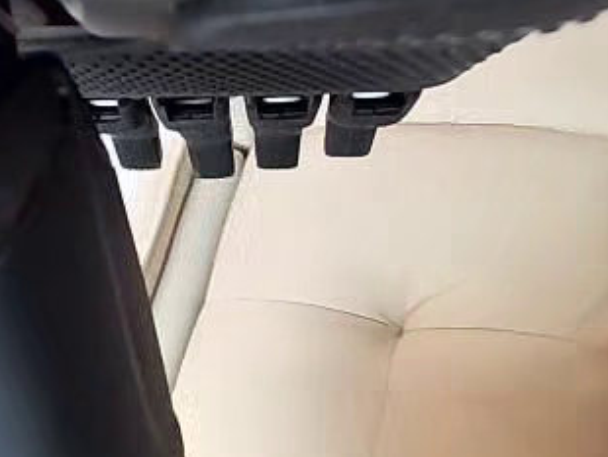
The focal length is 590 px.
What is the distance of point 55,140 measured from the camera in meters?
0.06

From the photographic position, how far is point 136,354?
6.7 cm

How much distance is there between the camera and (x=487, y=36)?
0.07 metres

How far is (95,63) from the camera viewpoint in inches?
3.13

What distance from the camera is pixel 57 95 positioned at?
0.06 m

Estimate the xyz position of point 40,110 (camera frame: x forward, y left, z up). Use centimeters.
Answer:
(5.5, 2.6, 1.1)

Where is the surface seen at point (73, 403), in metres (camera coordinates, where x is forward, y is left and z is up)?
(0.055, 0.023, -0.017)

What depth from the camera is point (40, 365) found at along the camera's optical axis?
5.2 centimetres

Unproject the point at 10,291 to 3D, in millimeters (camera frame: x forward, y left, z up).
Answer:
(48, 25, -6)

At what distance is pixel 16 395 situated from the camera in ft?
0.17

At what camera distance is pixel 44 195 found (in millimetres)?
53

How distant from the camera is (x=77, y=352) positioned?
0.06 meters
